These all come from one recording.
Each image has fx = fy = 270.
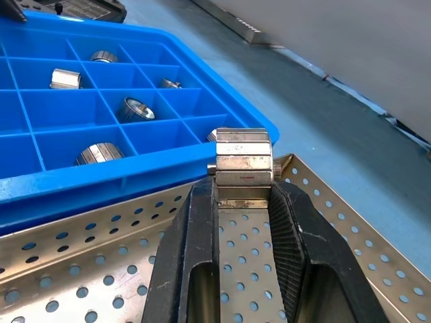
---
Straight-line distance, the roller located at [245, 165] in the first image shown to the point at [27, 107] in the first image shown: 0.18 metres.
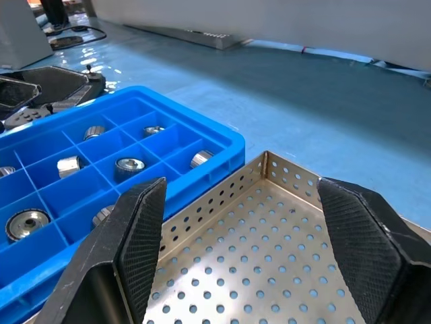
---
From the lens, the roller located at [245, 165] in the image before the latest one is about 0.10 metres away.
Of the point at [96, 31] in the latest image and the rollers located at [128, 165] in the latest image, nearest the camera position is the rollers located at [128, 165] in the latest image.
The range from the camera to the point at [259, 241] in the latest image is 0.23 metres.
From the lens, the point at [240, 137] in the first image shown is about 0.10 metres away.
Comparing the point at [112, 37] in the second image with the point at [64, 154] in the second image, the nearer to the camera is the point at [64, 154] in the second image.
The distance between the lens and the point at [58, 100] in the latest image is 0.19 metres.
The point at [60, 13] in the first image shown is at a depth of 0.29 metres.
